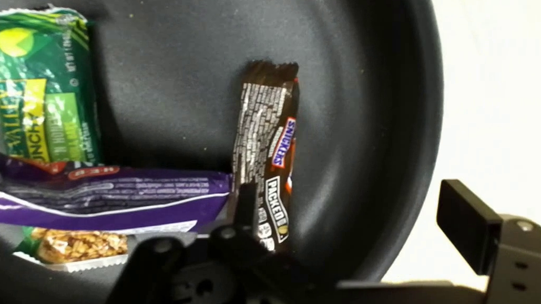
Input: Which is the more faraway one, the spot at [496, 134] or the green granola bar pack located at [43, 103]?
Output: For the spot at [496, 134] versus the green granola bar pack located at [43, 103], the deeper object is the spot at [496, 134].
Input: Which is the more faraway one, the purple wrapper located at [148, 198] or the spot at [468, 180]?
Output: For the purple wrapper located at [148, 198] versus the spot at [468, 180], the deeper object is the spot at [468, 180].
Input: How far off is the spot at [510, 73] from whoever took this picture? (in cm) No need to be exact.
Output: The z-distance from the camera to the spot at [510, 73] is 24 centimeters.
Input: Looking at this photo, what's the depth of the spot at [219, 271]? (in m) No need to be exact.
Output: The spot at [219, 271] appears at a camera distance of 0.11 meters.
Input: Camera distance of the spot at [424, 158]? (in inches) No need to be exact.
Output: The camera is separated from the spot at [424, 158] by 7 inches.
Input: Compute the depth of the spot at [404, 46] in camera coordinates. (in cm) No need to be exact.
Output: The z-distance from the camera to the spot at [404, 46] is 18 centimeters.
